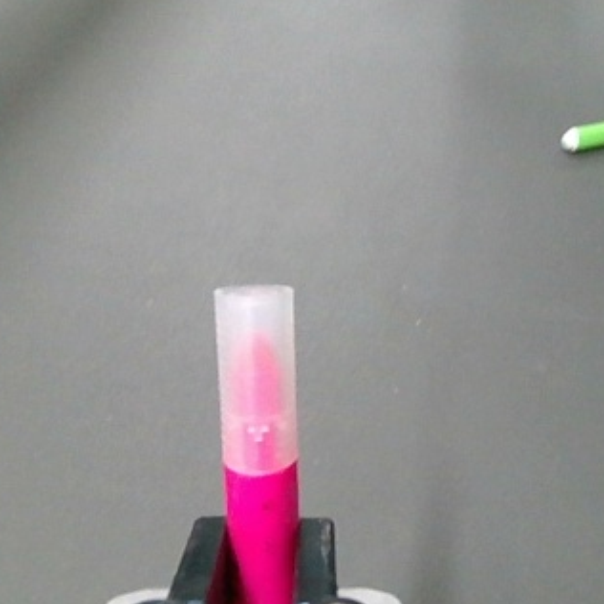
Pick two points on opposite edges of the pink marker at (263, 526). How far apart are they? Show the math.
Real size ≈ 1.3 cm
Edges: (228, 528), (297, 525)
Apparent size = √((297 - 228)² + (528 - 525)²) = 69 px
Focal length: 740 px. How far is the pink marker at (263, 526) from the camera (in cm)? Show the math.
Distance from the camera = focal length × real size / apparent size = 740 × 1.3 / 69 = 13.9 cm
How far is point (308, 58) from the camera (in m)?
0.618
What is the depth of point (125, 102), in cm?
57.2
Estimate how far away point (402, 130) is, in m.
0.554
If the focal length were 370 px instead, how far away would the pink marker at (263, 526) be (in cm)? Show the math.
Distance from the camera = focal length × real size / apparent size = 370 × 1.3 / 69 = 7.0 cm
